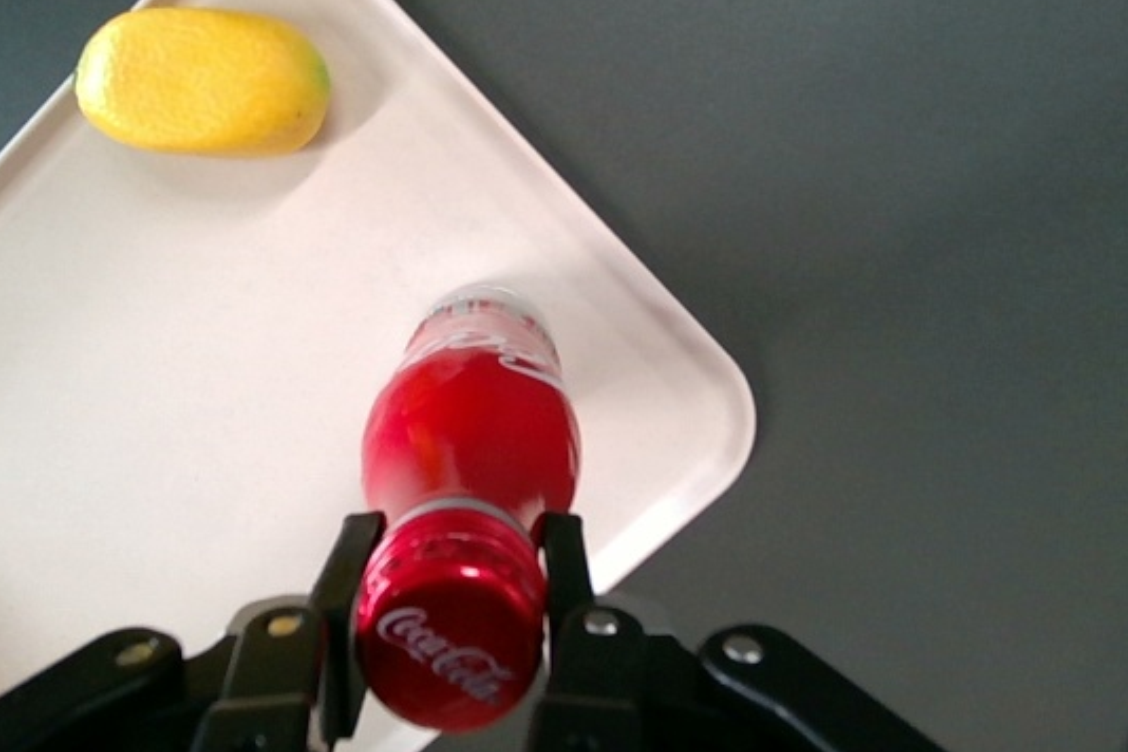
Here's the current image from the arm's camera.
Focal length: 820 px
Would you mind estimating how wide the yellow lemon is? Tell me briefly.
Best guess: 4.5 centimetres.
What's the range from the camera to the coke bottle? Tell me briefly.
12.5 centimetres from the camera.
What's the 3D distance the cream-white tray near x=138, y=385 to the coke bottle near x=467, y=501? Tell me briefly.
They're about 22.7 centimetres apart.
